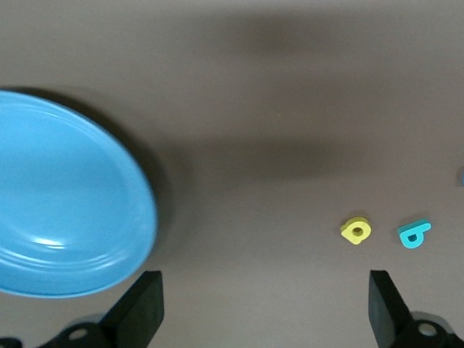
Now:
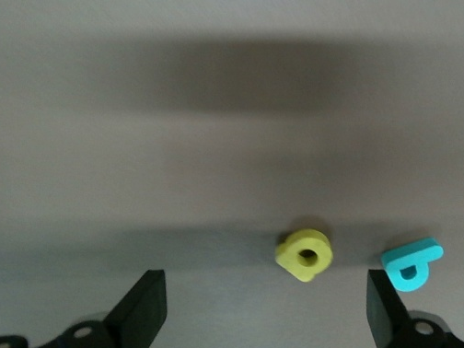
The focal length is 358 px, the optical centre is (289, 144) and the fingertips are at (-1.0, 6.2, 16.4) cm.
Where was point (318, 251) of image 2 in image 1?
[363, 228]
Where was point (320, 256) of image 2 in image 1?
[364, 230]
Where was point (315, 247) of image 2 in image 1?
[361, 226]
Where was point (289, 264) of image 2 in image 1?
[348, 235]
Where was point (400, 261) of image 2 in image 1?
[407, 231]
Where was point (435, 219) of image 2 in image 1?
[425, 209]
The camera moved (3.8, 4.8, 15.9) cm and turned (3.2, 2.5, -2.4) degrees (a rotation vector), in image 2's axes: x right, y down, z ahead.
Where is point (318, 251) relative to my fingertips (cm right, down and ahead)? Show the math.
Same point in image 1: (363, 228)
Lens distortion: small
Corrected for the turn = (363, 228) rotated by (-3.2, -2.5, 2.4) degrees = (344, 251)
Disparity in x = 344 − 318 = 26 px
Pixels from centre = 344 − 289 = 55 px
Depth = (focal length × move right − pixels from centre × move ahead) / disparity = (358 × 3.8 − 55 × 15.9) / 26 = (1360.4 − 874.5) / 26 = 485.9 / 26 = 18.7 cm
Right of the camera = (x − centre x) × depth / focal length = (318 − 289) × 18.7 / 358 = 1.5 cm
Down from the camera = (y − centre y) × depth / focal length = (251 − 144) × 18.7 / 358 = 5.6 cm
From the fingertips = (right, down, depth) − fingertips = (1.5, 5.6, 18.7) − (-1.0, 6.2, 16.4) = (2.5, -0.6, 2.3) cm
Between the fingers? no
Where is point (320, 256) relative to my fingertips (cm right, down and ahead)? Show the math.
Same point in image 1: (364, 230)
Lens distortion: small
Corrected for the turn = (364, 230) rotated by (-3.2, -2.5, 2.4) degrees = (345, 253)
Disparity in x = 345 − 320 = 25 px
Pixels from centre = 345 − 289 = 56 px
Depth = (focal length × move right − pixels from centre × move ahead) / disparity = (358 × 3.8 − 56 × 15.9) / 25 = (1360.4 − 890.4) / 25 = 470 / 25 = 18.8 cm
Right of the camera = (x − centre x) × depth / focal length = (320 − 289) × 18.8 / 358 = 1.6 cm
Down from the camera = (y − centre y) × depth / focal length = (256 − 144) × 18.8 / 358 = 5.9 cm
From the fingertips = (right, down, depth) − fingertips = (1.6, 5.9, 18.8) − (-1.0, 6.2, 16.4) = (2.6, -0.3, 2.4) cm
Between the fingers? no
